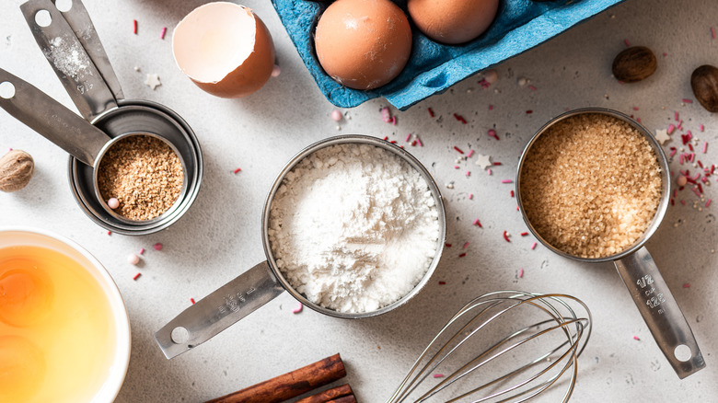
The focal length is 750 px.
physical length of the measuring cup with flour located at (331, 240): 14.4cm
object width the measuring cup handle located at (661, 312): 1.7cm
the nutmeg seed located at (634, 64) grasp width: 1.6cm
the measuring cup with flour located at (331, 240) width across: 7.8cm
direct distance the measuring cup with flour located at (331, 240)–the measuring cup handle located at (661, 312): 15.8cm
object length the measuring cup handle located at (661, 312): 6.2cm
